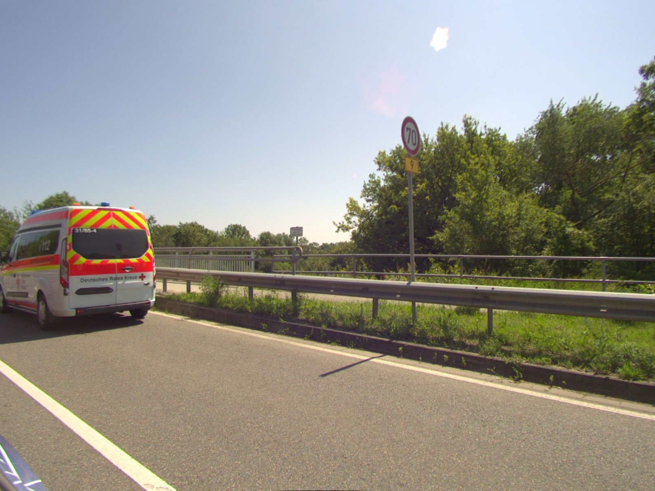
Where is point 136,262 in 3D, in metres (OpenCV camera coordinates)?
(-3.27, 0.29, 6.97)

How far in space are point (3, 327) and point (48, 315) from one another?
4.89ft

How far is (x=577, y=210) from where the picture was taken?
18.5 m

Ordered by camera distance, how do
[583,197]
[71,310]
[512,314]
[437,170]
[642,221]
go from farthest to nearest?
1. [437,170]
2. [583,197]
3. [642,221]
4. [512,314]
5. [71,310]

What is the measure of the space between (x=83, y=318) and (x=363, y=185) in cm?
2567

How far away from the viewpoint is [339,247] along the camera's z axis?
35215 millimetres

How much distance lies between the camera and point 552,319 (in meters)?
6.73

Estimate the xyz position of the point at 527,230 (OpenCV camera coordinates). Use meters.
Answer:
(9.35, -0.66, 19.13)

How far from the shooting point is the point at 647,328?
5778 mm

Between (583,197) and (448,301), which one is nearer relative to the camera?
(448,301)

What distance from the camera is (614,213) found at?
1798 cm

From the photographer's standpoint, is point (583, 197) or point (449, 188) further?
point (449, 188)

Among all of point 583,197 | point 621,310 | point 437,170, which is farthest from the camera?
point 437,170

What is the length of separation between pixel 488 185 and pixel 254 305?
1269cm

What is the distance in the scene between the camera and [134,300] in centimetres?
697

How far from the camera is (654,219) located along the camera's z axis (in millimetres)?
14829

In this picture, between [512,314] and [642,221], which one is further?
[642,221]

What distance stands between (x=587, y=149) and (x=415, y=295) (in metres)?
20.0

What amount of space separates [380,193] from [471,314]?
21627 mm

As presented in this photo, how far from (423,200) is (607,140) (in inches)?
344

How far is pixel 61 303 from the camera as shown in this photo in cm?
679

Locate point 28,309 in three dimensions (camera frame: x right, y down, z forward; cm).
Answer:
(-615, 129, 835)

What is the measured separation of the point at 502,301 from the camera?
5.42 m
